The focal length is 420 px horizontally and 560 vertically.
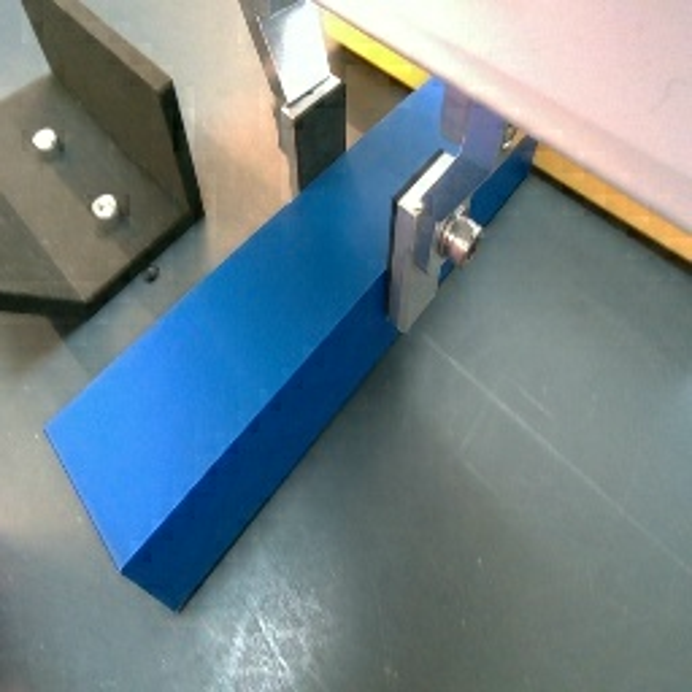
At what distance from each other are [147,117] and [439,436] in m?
0.141

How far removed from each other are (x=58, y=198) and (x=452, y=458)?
0.182 meters

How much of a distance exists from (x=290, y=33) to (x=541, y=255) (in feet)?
0.402

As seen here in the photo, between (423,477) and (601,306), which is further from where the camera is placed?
(601,306)

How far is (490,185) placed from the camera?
16.4 centimetres

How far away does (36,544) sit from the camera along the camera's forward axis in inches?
5.05

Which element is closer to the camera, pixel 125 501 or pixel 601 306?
pixel 125 501

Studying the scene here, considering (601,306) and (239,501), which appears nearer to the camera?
(239,501)

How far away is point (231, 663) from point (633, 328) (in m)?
0.169

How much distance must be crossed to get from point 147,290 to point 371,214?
0.096 metres

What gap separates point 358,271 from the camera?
12.2 centimetres

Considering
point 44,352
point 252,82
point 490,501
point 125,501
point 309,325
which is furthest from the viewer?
point 252,82

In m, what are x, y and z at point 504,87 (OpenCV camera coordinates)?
(0.025, -0.029, 0.062)

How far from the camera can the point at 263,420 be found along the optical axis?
10.6 centimetres

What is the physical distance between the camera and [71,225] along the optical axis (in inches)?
6.88

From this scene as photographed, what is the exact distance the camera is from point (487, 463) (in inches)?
5.52

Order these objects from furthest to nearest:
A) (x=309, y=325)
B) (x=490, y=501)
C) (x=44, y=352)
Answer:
(x=44, y=352), (x=490, y=501), (x=309, y=325)

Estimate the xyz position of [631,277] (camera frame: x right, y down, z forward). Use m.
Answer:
(0.122, -0.021, 0.174)

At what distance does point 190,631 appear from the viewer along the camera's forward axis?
11.9 centimetres

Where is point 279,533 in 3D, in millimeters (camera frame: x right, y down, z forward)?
(-18, 44, 130)

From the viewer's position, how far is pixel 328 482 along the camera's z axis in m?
0.137

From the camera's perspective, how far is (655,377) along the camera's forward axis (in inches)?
6.08

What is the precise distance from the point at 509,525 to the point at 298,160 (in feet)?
0.357
